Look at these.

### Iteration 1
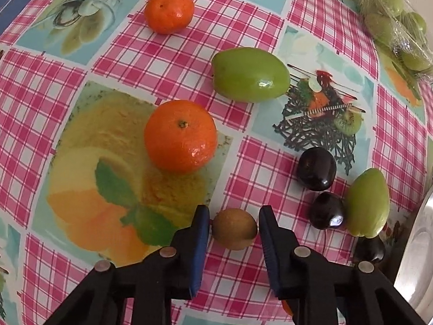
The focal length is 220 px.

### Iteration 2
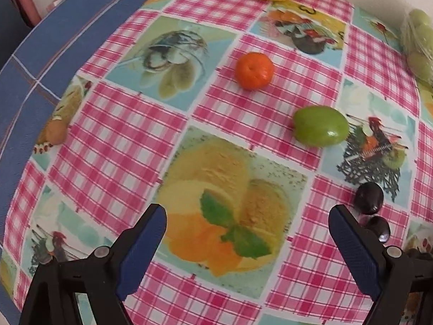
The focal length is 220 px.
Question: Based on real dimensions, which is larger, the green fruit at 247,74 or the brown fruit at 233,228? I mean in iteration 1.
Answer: The green fruit.

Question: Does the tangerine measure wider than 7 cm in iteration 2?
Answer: No.

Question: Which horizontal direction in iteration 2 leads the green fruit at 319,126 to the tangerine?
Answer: Left.

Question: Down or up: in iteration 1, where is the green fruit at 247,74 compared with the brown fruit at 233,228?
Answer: Up.

